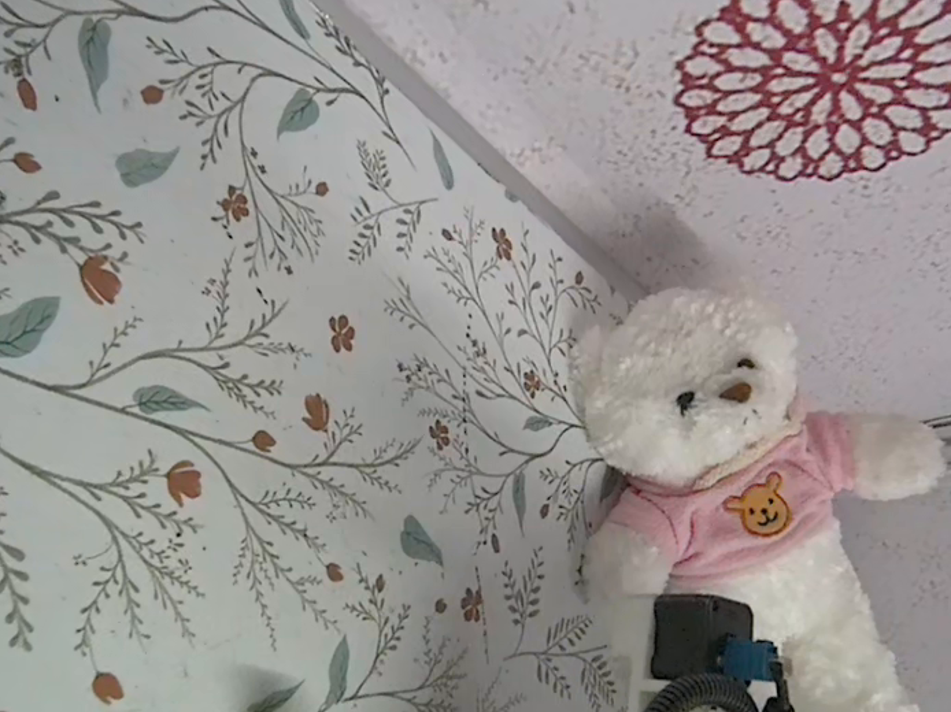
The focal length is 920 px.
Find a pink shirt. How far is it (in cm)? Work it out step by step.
Pixel: (726, 527)
Edges: (648, 541), (851, 465)
Apparent size = sqrt((851 - 648)**2 + (541 - 465)**2) = 217 px
Physical size ~ 13.3 cm
Depth = focal length * physical size / apparent size = 920 * 13.3 / 217 = 56.4 cm
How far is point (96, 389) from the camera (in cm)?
32.5
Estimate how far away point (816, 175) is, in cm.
57.3
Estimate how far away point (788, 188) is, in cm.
58.6
